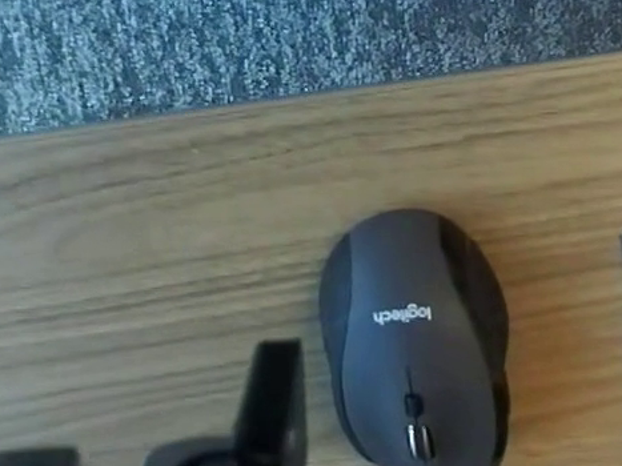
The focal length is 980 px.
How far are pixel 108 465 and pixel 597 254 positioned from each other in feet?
0.700

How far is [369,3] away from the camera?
1074 millimetres

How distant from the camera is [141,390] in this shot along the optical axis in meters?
0.395

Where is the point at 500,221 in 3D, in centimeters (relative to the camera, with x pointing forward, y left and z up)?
(35.9, -7.0, 0.4)

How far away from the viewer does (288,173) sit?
36.8 cm

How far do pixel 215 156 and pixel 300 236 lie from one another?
0.044 metres

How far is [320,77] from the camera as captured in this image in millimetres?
1098

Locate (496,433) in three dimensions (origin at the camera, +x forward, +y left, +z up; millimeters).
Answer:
(345, -67, -72)

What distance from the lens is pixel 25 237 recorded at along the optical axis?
15.34 inches

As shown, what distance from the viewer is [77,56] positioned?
114.1 centimetres

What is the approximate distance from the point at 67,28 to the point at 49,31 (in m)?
0.021

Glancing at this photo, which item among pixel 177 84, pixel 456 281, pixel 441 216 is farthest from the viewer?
pixel 177 84

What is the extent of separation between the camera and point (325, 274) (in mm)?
369

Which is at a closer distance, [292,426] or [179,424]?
[292,426]

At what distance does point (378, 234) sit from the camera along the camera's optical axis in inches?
13.96

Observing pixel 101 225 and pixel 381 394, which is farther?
pixel 101 225

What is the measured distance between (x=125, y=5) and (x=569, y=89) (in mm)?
855

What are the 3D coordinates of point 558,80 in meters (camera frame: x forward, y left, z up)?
(0.343, -0.088, 0.054)

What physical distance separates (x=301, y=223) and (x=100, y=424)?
11.9cm

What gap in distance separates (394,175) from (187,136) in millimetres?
79

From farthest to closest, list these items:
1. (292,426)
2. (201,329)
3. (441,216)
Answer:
(201,329), (441,216), (292,426)

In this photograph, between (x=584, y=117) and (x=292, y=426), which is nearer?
(x=292, y=426)

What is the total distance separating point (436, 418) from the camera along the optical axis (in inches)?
13.52
